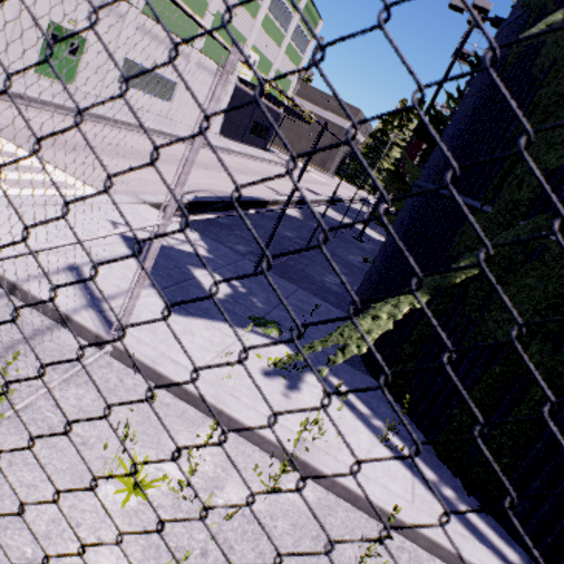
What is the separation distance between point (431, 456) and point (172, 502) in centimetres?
344

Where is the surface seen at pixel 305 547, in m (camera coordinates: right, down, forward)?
(0.18, 2.05, 3.79)

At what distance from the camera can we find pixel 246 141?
52391 millimetres

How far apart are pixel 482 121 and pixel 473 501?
5472 millimetres

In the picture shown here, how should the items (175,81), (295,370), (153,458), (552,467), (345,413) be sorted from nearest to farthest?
(153,458), (552,467), (345,413), (295,370), (175,81)

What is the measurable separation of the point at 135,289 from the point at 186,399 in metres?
1.17

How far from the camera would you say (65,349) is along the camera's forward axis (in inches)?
184

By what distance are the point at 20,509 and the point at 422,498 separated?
15.6ft

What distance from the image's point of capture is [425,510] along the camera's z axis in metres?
4.69

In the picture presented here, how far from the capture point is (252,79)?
45951 millimetres

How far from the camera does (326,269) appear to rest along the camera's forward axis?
1340 cm

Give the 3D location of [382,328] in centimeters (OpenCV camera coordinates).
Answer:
(108, 50, 536)

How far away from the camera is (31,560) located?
8.99 ft

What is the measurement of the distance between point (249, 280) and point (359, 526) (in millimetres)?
5168

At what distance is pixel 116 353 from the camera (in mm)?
4901

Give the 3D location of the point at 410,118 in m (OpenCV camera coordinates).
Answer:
(20.38, -26.07, 79.42)

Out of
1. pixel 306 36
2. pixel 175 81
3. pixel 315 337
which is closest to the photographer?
pixel 315 337

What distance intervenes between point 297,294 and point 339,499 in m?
5.21

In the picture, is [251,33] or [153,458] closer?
[153,458]

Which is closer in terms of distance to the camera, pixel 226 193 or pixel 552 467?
pixel 552 467

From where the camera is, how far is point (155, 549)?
3.17m

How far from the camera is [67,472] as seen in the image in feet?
11.2

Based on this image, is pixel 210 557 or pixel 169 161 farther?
pixel 169 161
